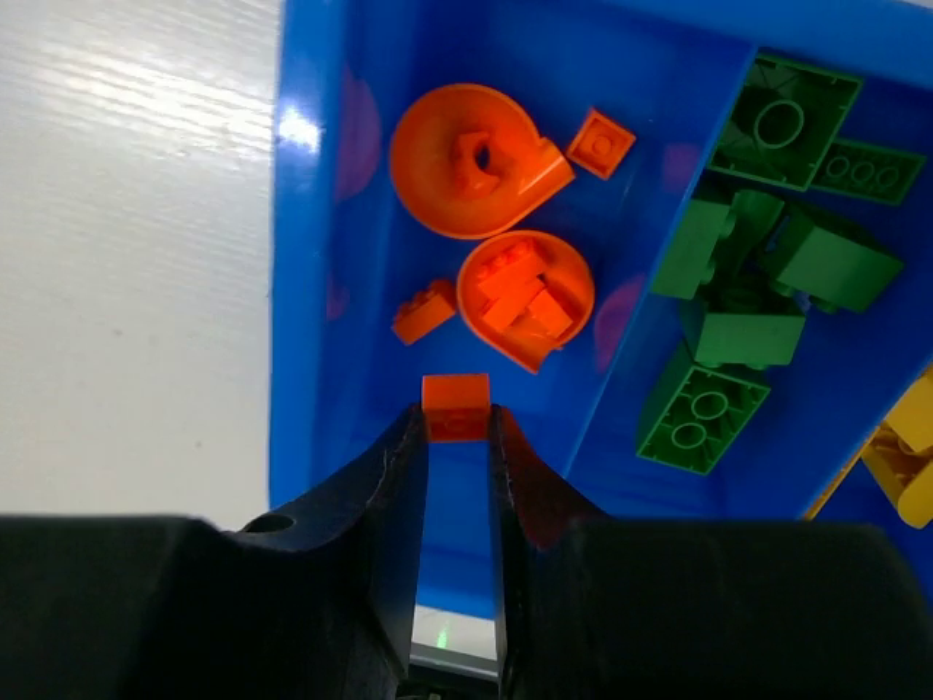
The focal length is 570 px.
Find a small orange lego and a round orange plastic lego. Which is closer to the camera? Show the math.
Small orange lego: pixel (432, 306), depth ≈ 20.9 cm
Round orange plastic lego: pixel (471, 161), depth ≈ 17.5 cm
Comparison: 17.5 < 20.9
Closer to the camera: round orange plastic lego
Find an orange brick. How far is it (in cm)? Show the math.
Location: (519, 263)
Edges: (478, 286), (540, 251)
Apparent size = √((540 - 478)² + (286 - 251)²) = 71 px
Real size ≈ 2.4 cm
Depth = focal length · real size / apparent size = 570 · 2.4 / 71 = 19.3 cm
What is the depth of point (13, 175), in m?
0.21
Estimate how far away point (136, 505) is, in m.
0.32
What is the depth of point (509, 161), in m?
0.18
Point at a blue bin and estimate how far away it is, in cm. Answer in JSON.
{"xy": [665, 66], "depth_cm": 17.3}
